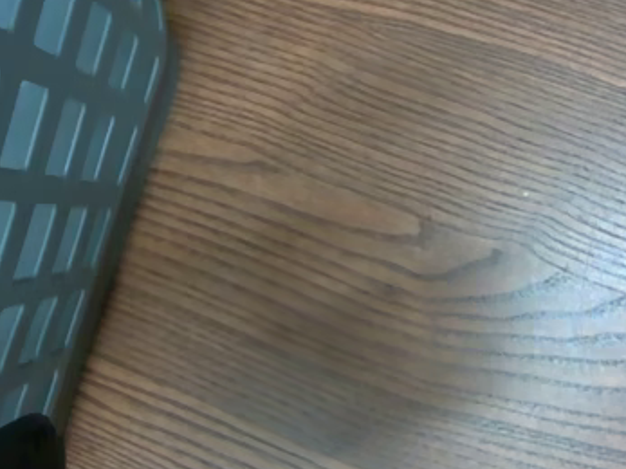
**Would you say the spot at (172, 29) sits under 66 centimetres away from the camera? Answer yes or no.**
yes

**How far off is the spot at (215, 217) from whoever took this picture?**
29.6 centimetres

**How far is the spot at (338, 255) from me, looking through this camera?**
28.4 centimetres

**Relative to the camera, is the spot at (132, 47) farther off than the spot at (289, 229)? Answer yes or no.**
no

